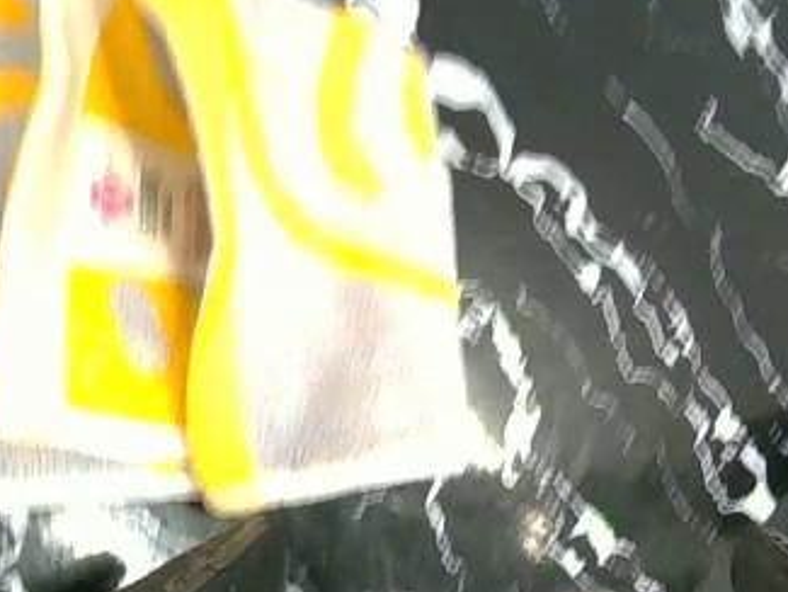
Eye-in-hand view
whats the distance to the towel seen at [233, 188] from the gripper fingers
11.0 centimeters

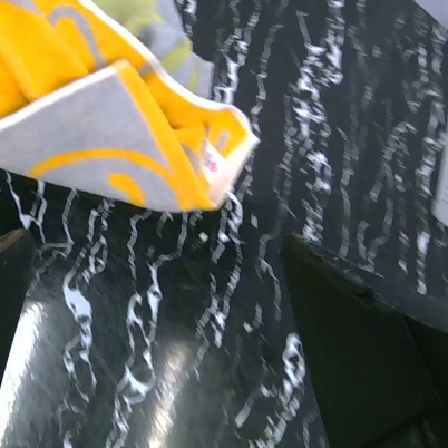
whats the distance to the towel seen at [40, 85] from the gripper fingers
17.8 centimeters

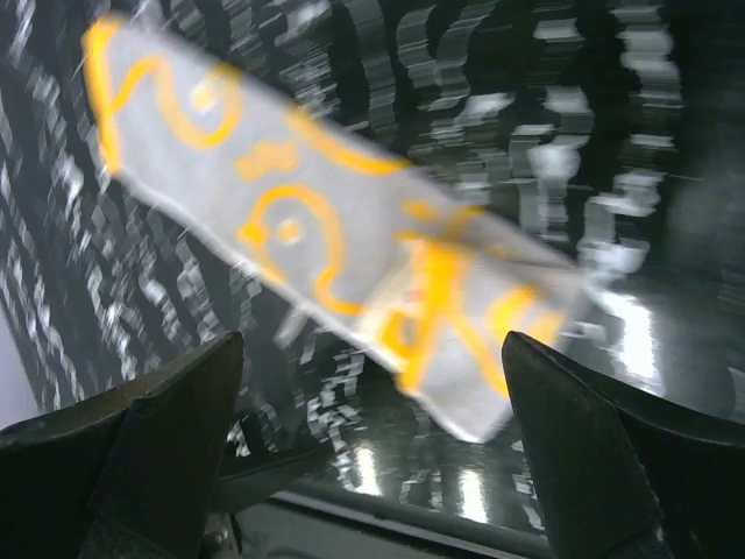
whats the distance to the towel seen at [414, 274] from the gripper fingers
14.0 centimeters

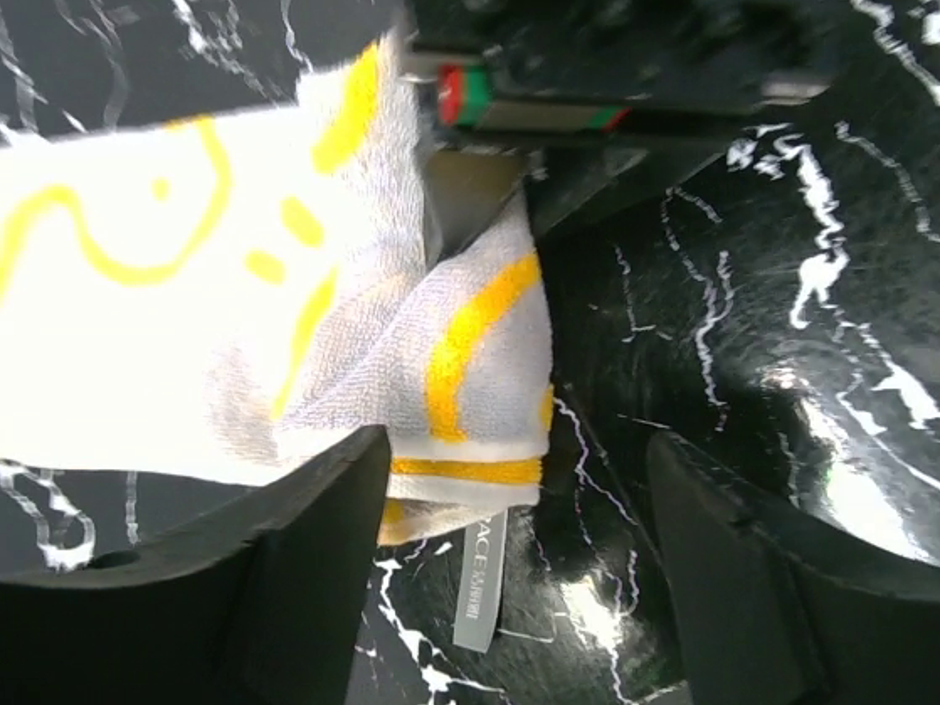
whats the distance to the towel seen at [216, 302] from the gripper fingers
14.0 centimeters

